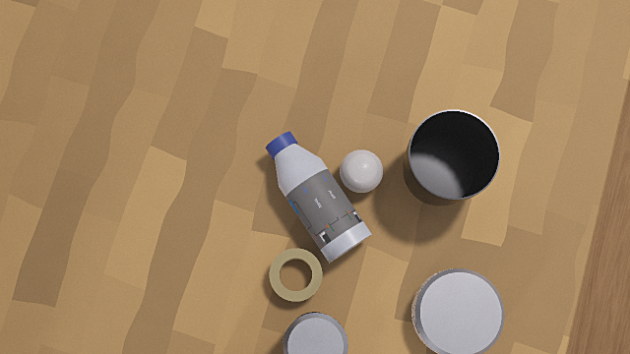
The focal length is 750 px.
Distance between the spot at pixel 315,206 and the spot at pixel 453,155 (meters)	0.158
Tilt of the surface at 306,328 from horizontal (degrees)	0
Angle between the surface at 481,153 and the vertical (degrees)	4
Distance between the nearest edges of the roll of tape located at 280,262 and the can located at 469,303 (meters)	0.092
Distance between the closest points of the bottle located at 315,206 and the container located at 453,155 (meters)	0.057
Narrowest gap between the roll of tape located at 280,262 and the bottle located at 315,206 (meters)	0.008
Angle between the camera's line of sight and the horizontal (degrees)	80
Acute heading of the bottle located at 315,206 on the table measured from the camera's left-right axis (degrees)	57
